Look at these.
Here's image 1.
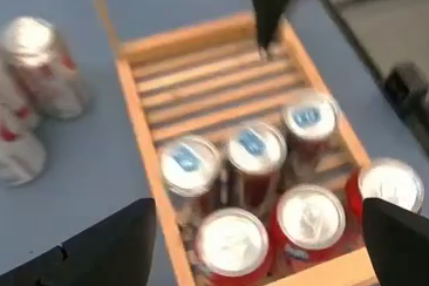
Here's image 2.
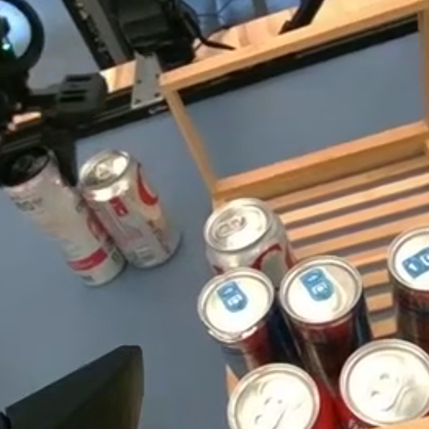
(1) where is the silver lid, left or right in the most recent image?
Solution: right
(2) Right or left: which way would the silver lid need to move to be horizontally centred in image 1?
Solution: left
